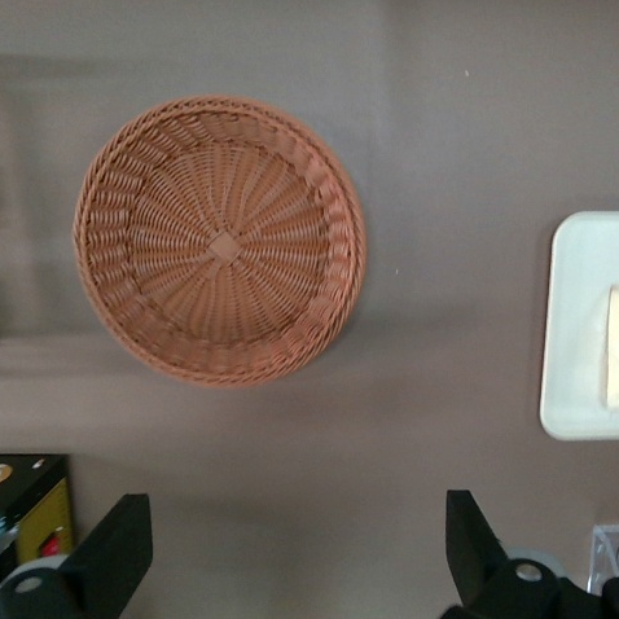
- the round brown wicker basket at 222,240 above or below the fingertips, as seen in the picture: Above.
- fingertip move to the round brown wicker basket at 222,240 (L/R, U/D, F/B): Left 10.7 cm, then up 6.9 cm, then forward 40.5 cm.
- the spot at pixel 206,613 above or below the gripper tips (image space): Below.
